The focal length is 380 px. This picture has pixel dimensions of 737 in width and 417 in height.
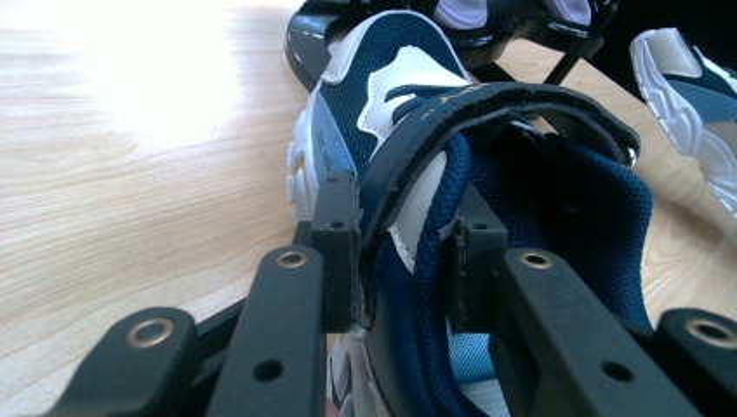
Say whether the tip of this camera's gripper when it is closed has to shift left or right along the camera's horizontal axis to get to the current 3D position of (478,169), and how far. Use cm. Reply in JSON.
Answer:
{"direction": "right", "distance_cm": 3.5}

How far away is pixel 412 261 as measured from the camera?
0.292 ft

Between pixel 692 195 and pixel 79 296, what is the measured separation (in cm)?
58.5

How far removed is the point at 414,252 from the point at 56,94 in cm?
27.3

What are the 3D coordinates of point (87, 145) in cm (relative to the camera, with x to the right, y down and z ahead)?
(-16.8, -3.8, 22.4)

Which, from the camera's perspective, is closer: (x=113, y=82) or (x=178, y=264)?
(x=178, y=264)

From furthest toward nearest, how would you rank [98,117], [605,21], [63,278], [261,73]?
[605,21]
[261,73]
[98,117]
[63,278]

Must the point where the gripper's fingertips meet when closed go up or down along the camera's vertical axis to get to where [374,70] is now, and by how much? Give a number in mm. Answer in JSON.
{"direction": "up", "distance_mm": 54}

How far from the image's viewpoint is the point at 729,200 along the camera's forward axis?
1.133ft

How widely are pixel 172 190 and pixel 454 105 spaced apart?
0.623 ft

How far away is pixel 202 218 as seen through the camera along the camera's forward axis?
21.7 centimetres

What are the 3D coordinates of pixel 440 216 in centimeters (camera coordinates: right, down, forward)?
(1.7, 0.2, 8.7)

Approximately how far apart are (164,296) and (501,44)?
258 millimetres

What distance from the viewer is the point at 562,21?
315 mm

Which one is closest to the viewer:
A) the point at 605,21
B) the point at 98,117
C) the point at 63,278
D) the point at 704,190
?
the point at 63,278

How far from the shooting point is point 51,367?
152 millimetres

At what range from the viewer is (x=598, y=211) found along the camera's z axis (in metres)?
0.11

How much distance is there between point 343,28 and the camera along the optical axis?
41.5 centimetres

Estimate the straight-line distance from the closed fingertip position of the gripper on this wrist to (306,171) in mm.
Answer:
46

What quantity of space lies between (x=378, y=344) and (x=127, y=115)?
24.3cm

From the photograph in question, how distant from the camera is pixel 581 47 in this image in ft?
1.09

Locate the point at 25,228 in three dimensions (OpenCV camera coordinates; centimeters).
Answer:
(-16.8, 1.0, 18.3)

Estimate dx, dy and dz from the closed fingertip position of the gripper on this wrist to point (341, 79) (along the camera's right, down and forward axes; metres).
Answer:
(-0.016, -0.050, 0.051)

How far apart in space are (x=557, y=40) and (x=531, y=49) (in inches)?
12.10

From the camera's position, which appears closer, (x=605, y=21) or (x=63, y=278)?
(x=63, y=278)

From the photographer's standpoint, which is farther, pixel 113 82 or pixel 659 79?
pixel 659 79

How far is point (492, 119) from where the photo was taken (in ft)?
0.32
